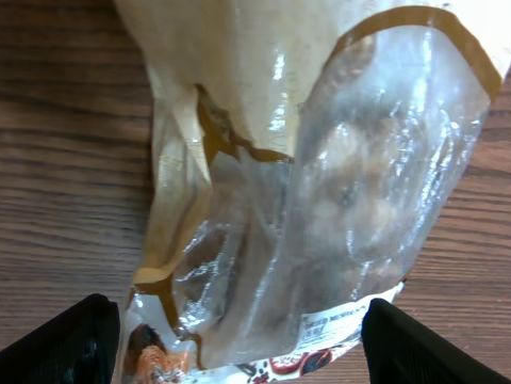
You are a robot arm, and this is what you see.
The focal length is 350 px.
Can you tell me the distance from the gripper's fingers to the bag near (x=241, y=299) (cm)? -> About 1.3 centimetres.
